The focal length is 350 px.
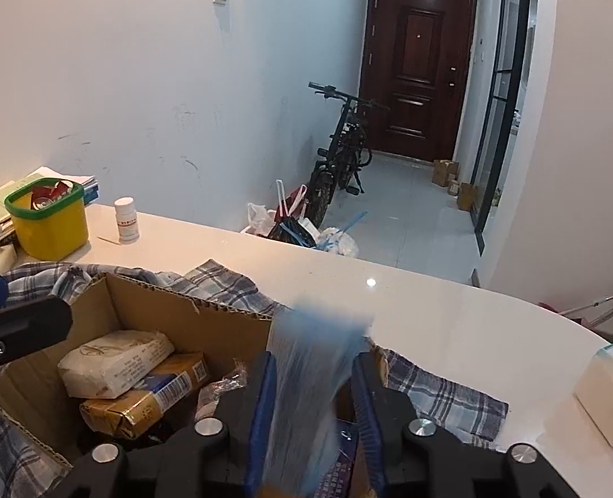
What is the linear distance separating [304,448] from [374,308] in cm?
28.0

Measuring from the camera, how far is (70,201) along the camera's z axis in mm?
389

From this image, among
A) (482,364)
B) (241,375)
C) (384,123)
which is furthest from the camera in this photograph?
(384,123)

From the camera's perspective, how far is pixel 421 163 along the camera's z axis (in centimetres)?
377.0

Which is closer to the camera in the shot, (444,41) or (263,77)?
(263,77)

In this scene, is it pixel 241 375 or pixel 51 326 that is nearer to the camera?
pixel 51 326

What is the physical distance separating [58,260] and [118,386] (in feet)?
1.088

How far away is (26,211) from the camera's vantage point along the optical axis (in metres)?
0.346

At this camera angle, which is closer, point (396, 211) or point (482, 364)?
point (482, 364)

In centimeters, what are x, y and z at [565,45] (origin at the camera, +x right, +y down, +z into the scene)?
(99.6, -81.9, 88.1)

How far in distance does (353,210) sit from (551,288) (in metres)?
1.470

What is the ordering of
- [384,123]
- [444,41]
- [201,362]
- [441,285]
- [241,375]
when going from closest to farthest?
[241,375] < [201,362] < [441,285] < [444,41] < [384,123]

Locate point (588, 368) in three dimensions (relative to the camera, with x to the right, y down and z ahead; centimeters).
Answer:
(28.8, 11.5, 24.9)

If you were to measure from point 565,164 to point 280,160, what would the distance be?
5.066 ft

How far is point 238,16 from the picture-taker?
1.186 metres

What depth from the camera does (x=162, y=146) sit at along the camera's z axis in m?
1.033

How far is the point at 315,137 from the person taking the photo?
259.2cm

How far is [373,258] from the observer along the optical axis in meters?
1.931

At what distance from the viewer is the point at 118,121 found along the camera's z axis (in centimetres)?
81.7

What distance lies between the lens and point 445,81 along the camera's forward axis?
131.14 inches

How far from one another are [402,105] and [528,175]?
2.793m

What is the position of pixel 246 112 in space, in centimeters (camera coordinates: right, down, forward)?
(-27.6, -63.7, 151.1)

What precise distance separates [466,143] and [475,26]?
56.00 inches
